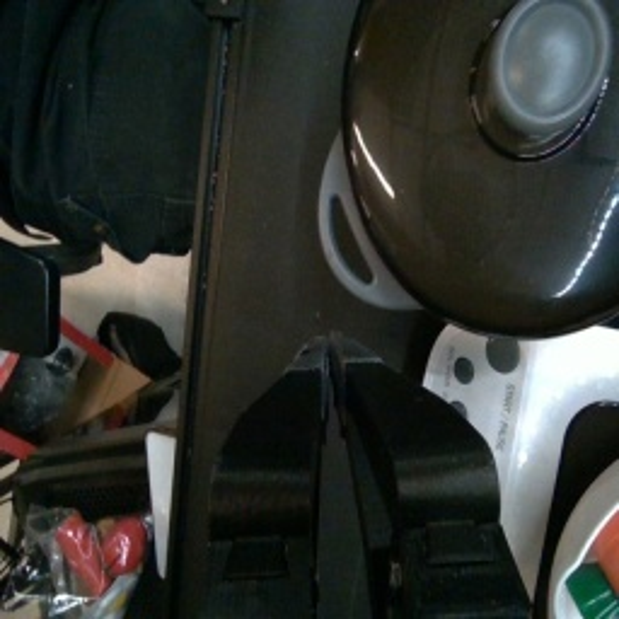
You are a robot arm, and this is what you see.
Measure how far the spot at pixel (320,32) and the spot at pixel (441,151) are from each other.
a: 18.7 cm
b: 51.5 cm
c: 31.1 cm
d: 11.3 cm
d: 11.3 cm
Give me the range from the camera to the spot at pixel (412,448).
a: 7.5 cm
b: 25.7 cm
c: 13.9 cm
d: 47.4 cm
a: 7.5 cm
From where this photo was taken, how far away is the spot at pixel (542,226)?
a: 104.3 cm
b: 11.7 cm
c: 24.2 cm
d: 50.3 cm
b: 11.7 cm
